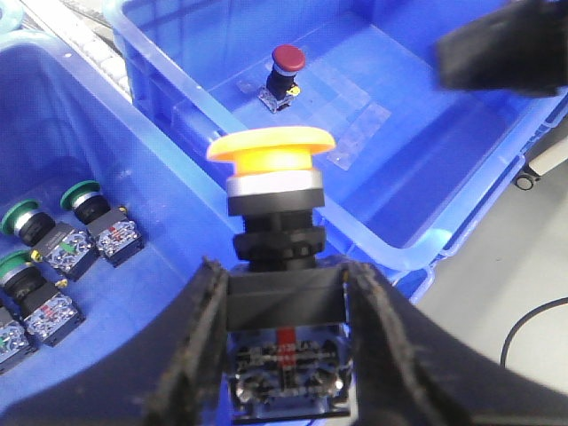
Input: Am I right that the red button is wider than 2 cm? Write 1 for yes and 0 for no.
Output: 1
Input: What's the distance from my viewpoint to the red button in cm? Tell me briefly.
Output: Roughly 49 cm from the viewpoint.
